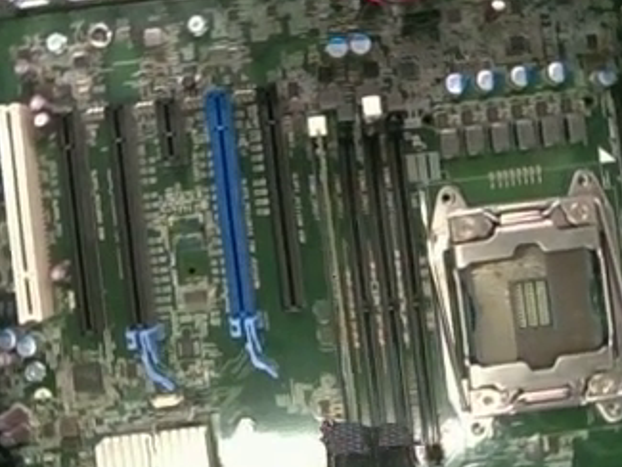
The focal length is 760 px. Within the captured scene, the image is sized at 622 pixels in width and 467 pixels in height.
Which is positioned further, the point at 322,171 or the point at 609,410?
the point at 609,410

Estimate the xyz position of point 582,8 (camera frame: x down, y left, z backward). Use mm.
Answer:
(-94, -114, -305)

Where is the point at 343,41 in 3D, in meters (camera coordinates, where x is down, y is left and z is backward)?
(-0.078, -0.013, -0.301)

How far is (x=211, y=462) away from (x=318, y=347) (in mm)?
63

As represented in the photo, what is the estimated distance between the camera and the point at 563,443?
1.035ft

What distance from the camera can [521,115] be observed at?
0.307 m

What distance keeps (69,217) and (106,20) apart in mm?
83

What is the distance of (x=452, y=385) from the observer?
1.031 ft

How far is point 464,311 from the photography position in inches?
12.04

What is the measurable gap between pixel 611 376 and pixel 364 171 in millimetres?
131

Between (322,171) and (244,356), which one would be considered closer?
(322,171)

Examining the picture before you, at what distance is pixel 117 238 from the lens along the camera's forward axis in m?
0.313

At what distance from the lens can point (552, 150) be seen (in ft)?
1.011

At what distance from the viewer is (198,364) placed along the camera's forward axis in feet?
1.041

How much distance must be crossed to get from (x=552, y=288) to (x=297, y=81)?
135 millimetres

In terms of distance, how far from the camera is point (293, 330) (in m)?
0.315

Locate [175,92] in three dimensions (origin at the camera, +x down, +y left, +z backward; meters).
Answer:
(-0.059, 0.056, -0.311)

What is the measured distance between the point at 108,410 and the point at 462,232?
163mm

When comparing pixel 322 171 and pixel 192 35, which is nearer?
pixel 322 171

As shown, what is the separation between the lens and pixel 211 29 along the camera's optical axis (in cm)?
31.0

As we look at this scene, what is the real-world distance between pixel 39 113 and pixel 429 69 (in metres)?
0.160
